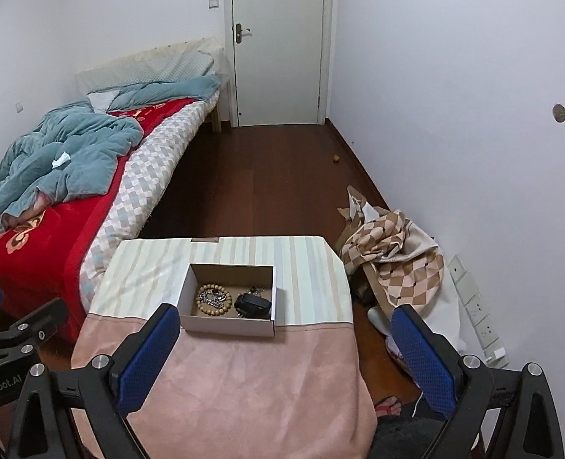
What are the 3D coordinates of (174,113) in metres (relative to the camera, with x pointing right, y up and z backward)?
(-0.652, 0.697, -1.353)

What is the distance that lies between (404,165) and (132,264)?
1163mm

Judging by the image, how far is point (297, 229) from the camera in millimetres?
1324

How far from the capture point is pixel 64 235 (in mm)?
554

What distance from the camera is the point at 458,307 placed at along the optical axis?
0.717m

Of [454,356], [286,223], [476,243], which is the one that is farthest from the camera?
[286,223]

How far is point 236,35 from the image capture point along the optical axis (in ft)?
5.715

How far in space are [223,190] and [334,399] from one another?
4.582 feet

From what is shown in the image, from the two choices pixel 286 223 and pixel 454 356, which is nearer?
pixel 454 356

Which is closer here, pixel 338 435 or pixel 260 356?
pixel 338 435

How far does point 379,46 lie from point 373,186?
0.857 meters

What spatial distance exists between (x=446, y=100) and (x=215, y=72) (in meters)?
1.834

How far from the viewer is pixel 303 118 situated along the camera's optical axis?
2.381 m

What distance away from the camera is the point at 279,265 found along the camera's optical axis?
0.577m

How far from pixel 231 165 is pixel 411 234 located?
1.310m

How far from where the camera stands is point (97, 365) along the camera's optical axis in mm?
60

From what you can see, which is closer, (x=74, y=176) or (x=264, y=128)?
(x=74, y=176)

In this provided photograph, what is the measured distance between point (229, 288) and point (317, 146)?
1.760 m

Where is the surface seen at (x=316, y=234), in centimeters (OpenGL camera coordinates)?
(17.1, -2.5, -130.2)

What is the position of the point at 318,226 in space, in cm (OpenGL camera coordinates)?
(18.9, 1.5, -134.4)

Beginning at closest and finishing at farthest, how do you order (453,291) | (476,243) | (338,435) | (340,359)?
(338,435)
(340,359)
(476,243)
(453,291)

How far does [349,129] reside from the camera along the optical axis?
6.050 ft

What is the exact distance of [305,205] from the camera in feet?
4.815
